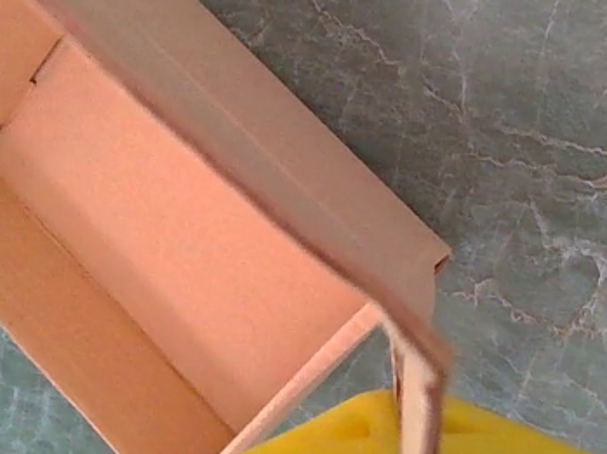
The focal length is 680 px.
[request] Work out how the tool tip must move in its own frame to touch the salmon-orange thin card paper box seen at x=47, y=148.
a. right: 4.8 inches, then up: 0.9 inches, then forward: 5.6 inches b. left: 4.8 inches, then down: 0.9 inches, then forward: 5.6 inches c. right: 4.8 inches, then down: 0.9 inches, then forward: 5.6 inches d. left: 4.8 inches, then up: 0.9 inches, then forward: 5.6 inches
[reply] b
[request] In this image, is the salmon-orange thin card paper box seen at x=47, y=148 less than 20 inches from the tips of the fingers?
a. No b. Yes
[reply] b
